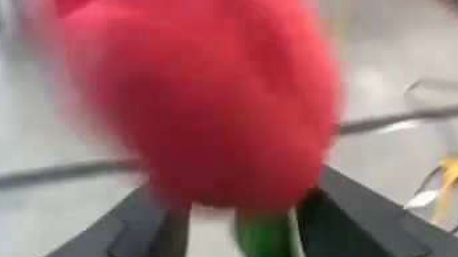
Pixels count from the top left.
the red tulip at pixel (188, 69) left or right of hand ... left
